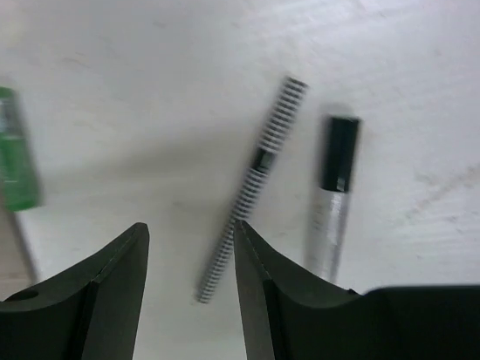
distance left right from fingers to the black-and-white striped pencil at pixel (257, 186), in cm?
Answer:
Looks like 3.3 cm to the right.
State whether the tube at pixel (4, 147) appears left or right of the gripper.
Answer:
I'd say left.
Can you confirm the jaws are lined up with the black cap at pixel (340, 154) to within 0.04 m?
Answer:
No.
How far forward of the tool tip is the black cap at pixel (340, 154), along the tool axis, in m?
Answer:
0.028 m along the approach axis.
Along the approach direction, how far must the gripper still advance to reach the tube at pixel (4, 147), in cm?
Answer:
About 5.3 cm along the axis.
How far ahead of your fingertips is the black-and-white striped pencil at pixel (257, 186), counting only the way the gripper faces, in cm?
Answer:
Something like 3.1 cm.
